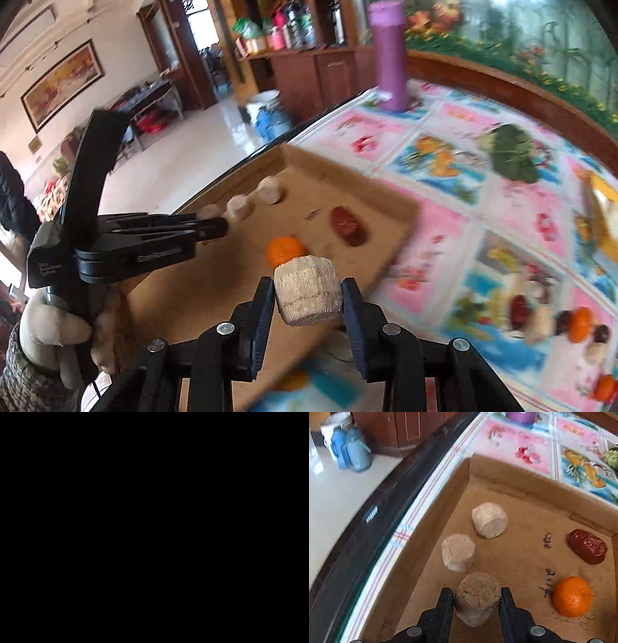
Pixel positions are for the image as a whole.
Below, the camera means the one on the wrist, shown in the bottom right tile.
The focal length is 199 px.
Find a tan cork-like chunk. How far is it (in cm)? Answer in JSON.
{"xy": [477, 602], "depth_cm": 10.5}
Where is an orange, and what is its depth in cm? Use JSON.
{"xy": [572, 596], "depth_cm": 13.2}
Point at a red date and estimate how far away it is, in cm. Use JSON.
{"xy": [586, 546], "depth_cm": 17.0}
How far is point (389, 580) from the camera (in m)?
0.117
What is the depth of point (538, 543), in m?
0.184
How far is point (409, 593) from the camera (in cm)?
14.2
